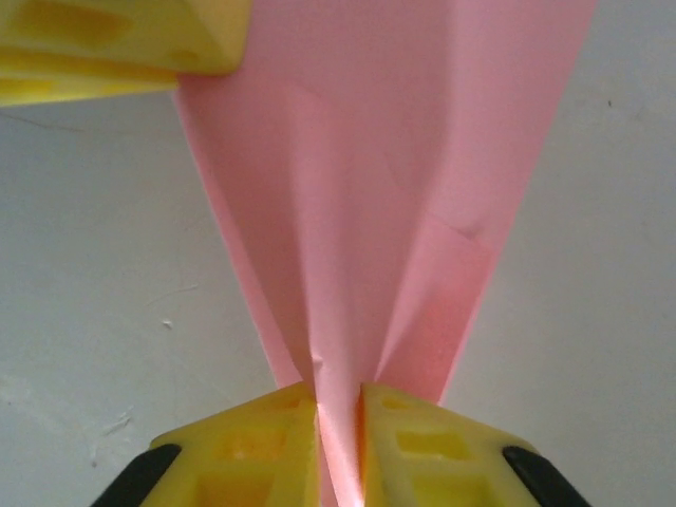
> camera to the spot at pixel (571, 417) distance pls
Measure in millimeters. Number only.
111
> Report the depth value at the spot at pixel (673, 218). Measure in millimeters. Number only.
118
> What's the as-the-crow-flies distance from the spot at pixel (673, 218) to the spot at pixel (483, 120) (millimeters)? Number only.
62
> camera to the spot at pixel (501, 418) distance pls
Measure in millimeters. Number only.
109
> How far off is the spot at pixel (569, 310) from whoever took this picture (millimeters)? Number only.
113
> How far away from the viewer does the spot at pixel (483, 120) sit (millimeters)? Number only.
114
> Estimate the true distance between the spot at pixel (501, 418) and the spot at pixel (569, 310). Measure in millimeters. Number only.
35
> Depth to the spot at pixel (411, 73), please. Measure in millimeters. Number only.
113
